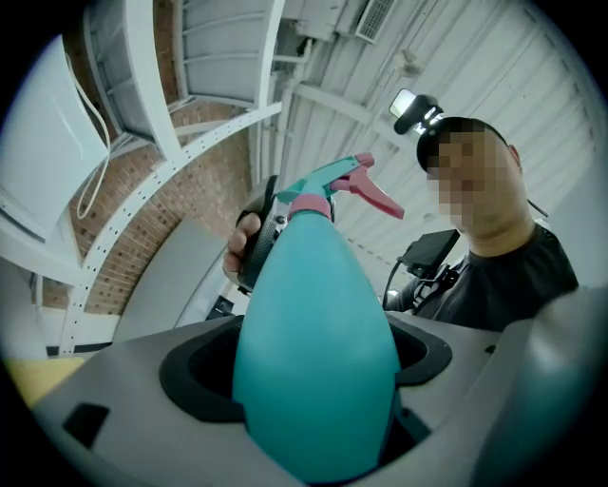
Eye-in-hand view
[request] Ranking point (218, 267) and point (218, 173) by distance from the camera, which comes out farther?
[reply] point (218, 173)
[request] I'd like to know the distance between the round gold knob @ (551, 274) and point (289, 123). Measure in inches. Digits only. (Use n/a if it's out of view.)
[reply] n/a
